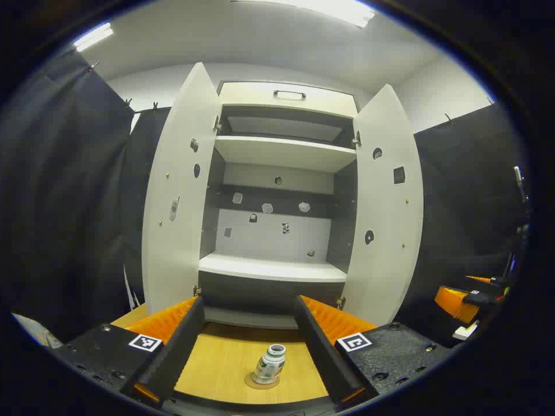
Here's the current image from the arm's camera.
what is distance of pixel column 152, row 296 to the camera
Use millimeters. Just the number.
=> 229
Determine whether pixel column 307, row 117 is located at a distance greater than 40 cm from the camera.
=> Yep.
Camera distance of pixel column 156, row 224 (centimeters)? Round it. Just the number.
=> 26
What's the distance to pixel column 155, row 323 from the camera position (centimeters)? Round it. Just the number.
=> 8
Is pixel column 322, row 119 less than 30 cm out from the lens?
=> Nope.
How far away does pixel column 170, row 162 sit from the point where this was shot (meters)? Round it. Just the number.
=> 0.29
